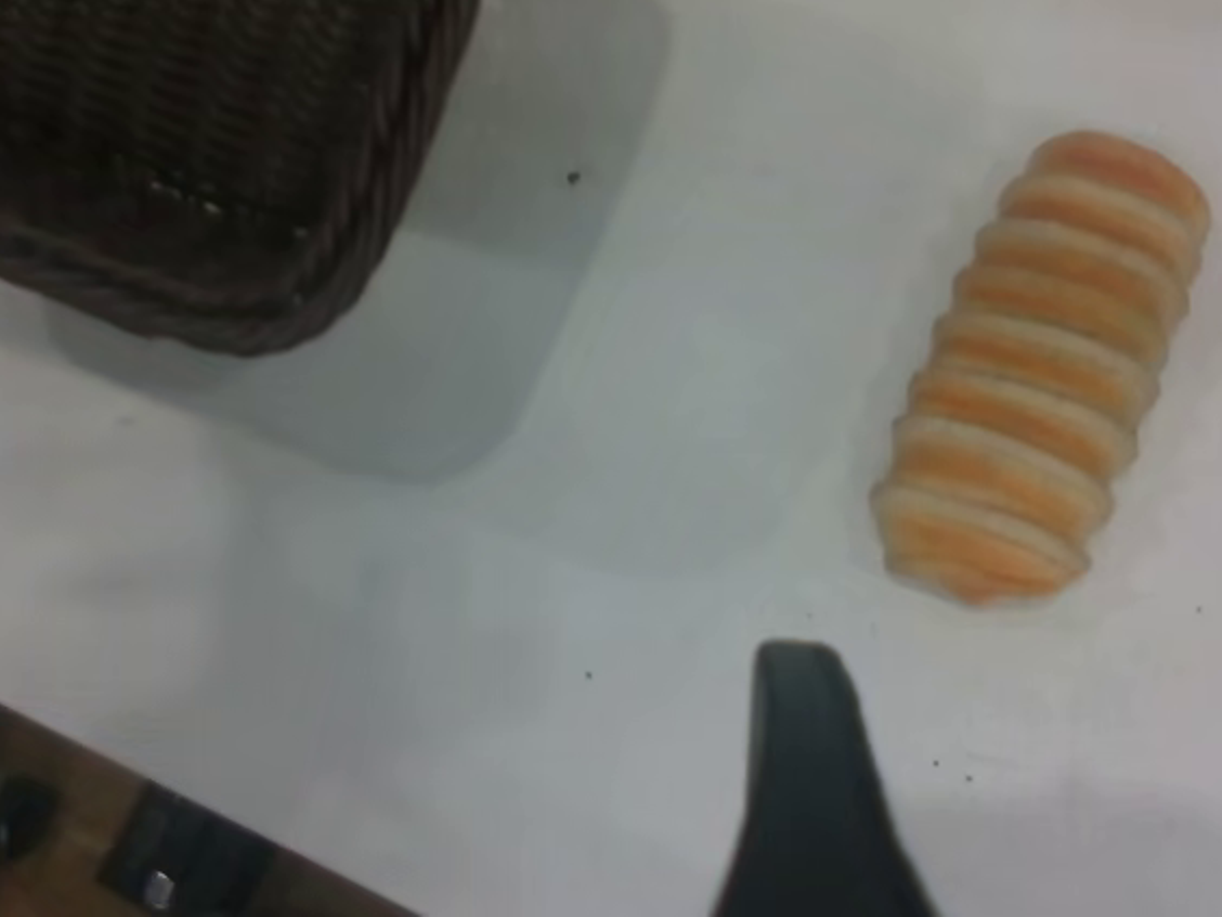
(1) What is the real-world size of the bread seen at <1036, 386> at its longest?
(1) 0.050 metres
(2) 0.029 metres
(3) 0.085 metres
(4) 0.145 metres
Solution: 4
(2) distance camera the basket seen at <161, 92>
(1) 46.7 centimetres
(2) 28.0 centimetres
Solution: 1
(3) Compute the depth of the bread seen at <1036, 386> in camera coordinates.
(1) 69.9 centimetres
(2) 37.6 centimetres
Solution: 2
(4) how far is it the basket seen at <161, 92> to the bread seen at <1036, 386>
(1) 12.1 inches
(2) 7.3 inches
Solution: 1
